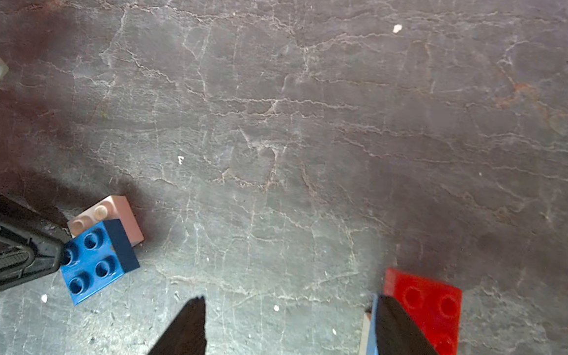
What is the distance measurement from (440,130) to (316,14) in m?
0.12

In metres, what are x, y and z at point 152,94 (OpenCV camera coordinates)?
(-0.098, -0.059, 0.243)

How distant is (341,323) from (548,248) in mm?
141

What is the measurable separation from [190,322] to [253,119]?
0.543 ft

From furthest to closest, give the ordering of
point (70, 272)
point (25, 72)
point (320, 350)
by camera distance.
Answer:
point (25, 72) → point (320, 350) → point (70, 272)

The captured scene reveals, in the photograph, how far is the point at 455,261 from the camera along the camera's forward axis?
0.732 ft

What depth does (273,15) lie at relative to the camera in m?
0.24

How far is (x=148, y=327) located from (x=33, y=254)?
0.279 feet

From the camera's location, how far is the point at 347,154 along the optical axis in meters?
0.23

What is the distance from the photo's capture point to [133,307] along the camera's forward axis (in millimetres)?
231

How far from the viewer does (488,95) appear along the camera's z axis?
0.23m

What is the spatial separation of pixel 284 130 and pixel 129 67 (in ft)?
0.42

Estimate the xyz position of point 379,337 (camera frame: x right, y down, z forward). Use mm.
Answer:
(27, 41, 100)

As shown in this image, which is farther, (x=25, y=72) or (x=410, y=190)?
(x=25, y=72)

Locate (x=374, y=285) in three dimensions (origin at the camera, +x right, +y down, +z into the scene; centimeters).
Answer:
(5.9, 6.3, 22.5)

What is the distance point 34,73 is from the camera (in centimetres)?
24.9

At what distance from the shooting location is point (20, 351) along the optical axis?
233 millimetres

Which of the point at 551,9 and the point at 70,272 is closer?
the point at 70,272

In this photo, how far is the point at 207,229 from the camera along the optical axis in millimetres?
233

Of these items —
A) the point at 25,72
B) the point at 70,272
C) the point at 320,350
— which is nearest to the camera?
the point at 70,272

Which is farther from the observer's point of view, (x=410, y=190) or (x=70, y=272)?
(x=410, y=190)

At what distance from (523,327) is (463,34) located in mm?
186

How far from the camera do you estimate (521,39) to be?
0.758ft
